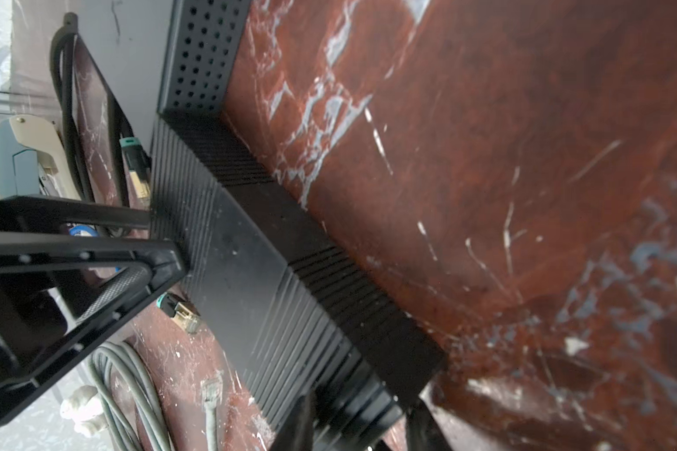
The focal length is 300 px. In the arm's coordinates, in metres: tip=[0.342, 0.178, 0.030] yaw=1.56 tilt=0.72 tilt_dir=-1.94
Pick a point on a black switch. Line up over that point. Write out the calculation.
Black switch: at (261, 267)
Spot straight below the gripper: (353, 410)
Offset right in the picture: about -0.035 m
Offset up in the picture: about 0.039 m
Picture right, in the arm's axes = (cos(yaw), sin(yaw)) = (cos(1.56), sin(1.56)) = (0.011, 1.000)
Picture up, in the arm's axes = (-sin(yaw), cos(yaw)) = (-1.000, 0.011)
Move = offset right * picture right + offset up * picture up = -0.035 * (0.011, 1.000) + 0.039 * (-1.000, 0.011) = (-0.039, -0.035) m
Target = tip + move = (0.342, 0.178) + (-0.039, -0.035) = (0.303, 0.143) m
Length of the move = sqrt((-0.039)^2 + (-0.035)^2) = 0.052 m
Lined up already (within 0.02 m)? 0.052 >= 0.02, so no
